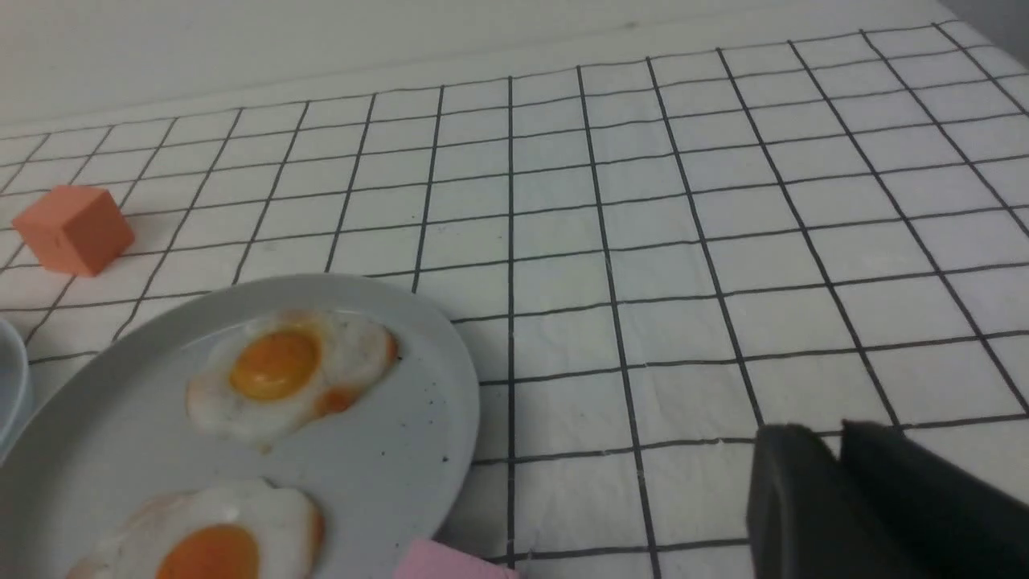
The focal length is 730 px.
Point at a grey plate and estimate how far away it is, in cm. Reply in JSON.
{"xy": [108, 451], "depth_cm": 30.3}
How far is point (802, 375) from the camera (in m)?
0.29
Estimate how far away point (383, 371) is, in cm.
31.3
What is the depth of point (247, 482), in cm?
27.0
